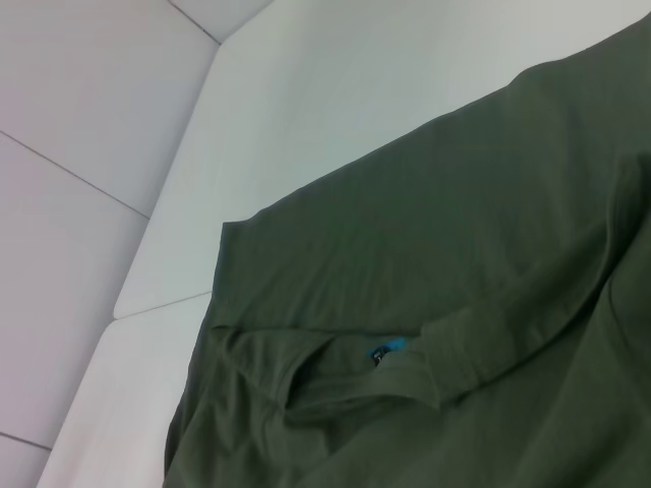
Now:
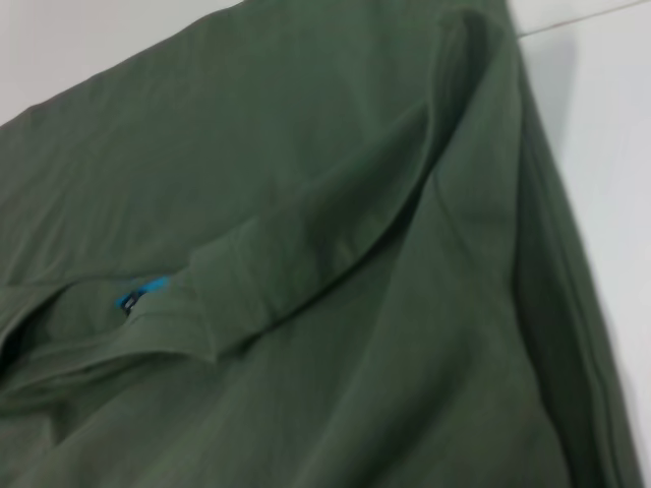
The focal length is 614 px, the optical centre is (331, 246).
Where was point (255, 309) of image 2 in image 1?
[468, 371]
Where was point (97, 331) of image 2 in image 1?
[354, 372]
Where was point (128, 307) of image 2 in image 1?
[376, 357]
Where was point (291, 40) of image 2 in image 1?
[501, 145]
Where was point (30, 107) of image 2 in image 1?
[298, 188]
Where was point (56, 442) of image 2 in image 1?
[329, 452]
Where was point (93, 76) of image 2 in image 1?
[346, 165]
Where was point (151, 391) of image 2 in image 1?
[393, 423]
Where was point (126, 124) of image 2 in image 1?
[371, 209]
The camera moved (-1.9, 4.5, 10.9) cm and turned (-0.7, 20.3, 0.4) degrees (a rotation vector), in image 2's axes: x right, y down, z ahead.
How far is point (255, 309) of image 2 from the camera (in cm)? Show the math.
In image 1: (468, 371)
Lens distortion: small
Corrected for the turn = (468, 371) rotated by (0.7, -20.3, -0.4) degrees = (249, 361)
Parallax in y = 361 - 309 = 52 px
Pixels from centre = 361 - 246 = 115 px
Depth = (focal length · move down - pixels from centre · move ahead) / parallax = (614 · 4.5 - 115 · 10.9) / 52 = (2763 - 1253.5) / 52 = 1509.5 / 52 = 29.0 cm
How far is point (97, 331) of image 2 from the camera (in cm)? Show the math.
In image 1: (354, 372)
Lens distortion: small
Corrected for the turn = (354, 372) rotated by (0.7, -20.3, -0.4) degrees = (131, 371)
Parallax in y = 371 - 331 = 40 px
Pixels from centre = 371 - 246 = 125 px
Depth = (focal length · move down - pixels from centre · move ahead) / parallax = (614 · 4.5 - 125 · 10.9) / 40 = (2763 - 1362.5) / 40 = 1400.5 / 40 = 35.0 cm
